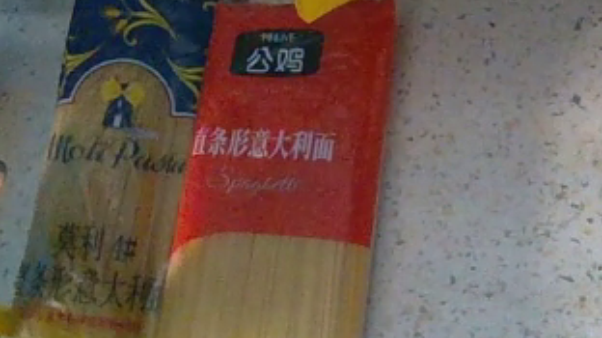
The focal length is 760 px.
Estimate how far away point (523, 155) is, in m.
0.288
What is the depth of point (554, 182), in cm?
28.0
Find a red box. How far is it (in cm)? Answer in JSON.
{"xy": [273, 298], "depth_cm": 27.6}
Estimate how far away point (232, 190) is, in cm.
29.4
